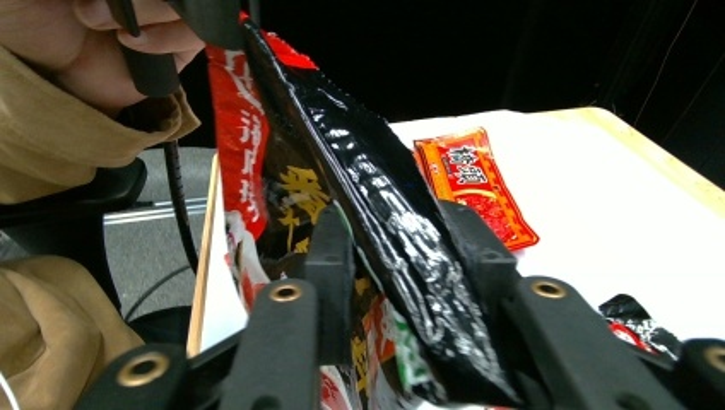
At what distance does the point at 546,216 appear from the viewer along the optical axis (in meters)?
0.378

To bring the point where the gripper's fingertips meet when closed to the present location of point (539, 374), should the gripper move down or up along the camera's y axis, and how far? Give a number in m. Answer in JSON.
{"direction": "down", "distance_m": 0.022}

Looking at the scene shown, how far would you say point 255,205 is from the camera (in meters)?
0.151

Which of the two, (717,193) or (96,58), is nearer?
(96,58)

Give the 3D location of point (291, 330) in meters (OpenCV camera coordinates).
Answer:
(-0.011, 0.020, 0.060)

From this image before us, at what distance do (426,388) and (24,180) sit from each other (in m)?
0.394

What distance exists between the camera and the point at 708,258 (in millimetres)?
340

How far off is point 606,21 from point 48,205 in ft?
5.112

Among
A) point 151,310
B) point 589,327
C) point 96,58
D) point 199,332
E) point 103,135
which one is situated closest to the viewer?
point 589,327

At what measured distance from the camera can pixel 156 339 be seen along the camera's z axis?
0.386 meters

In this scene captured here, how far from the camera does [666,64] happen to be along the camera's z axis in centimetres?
118.3

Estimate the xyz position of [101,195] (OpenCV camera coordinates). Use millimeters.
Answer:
(-263, -9, 373)

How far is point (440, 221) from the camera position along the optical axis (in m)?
0.080

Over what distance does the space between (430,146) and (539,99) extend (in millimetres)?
1173

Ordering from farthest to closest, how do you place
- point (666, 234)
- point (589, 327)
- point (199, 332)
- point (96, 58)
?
1. point (666, 234)
2. point (199, 332)
3. point (96, 58)
4. point (589, 327)

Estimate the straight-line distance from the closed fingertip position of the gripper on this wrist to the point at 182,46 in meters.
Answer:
0.159

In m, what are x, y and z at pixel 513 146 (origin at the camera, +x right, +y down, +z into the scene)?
(0.192, -0.075, 0.469)

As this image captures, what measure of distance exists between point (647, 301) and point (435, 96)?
3.652 feet

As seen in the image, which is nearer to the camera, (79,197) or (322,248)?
(322,248)

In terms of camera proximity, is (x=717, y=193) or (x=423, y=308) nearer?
(x=423, y=308)

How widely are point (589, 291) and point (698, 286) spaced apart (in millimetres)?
97

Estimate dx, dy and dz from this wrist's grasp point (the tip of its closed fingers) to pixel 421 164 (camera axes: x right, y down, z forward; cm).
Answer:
(5.7, -5.1, 29.8)

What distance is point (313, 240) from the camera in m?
0.085

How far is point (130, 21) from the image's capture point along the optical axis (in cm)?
15.1

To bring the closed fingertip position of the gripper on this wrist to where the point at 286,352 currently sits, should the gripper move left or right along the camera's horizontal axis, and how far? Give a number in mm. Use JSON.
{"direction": "left", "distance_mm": 20}

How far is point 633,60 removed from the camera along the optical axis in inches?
47.97

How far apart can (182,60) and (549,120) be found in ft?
1.571
